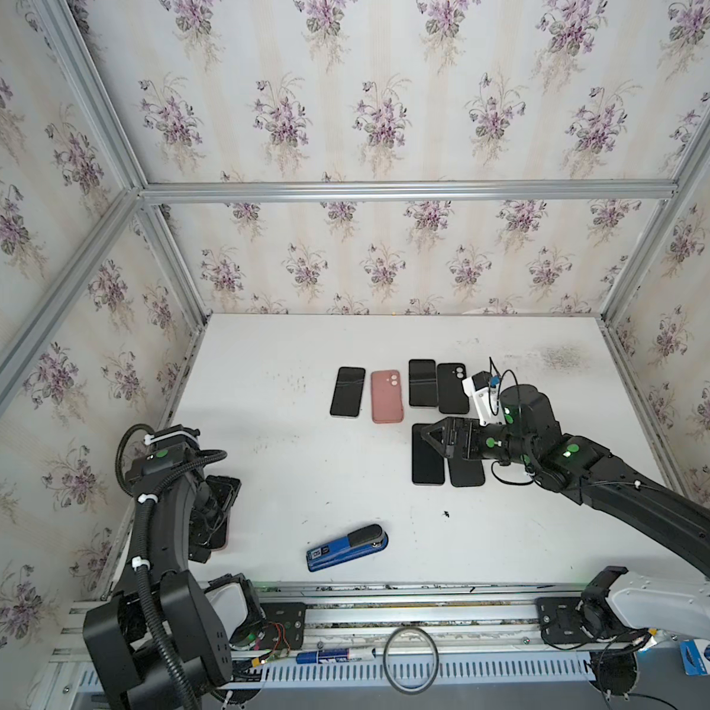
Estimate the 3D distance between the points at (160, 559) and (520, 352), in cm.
95.0
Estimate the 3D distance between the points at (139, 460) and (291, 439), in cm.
42.3
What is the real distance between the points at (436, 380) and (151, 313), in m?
0.714
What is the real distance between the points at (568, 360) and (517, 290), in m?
0.245
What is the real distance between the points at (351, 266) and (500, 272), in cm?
41.3
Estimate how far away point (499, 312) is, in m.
1.288
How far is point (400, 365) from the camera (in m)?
1.120
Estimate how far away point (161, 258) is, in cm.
106.3
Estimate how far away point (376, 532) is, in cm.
79.4
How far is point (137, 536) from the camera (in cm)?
46.9
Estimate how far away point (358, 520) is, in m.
0.863
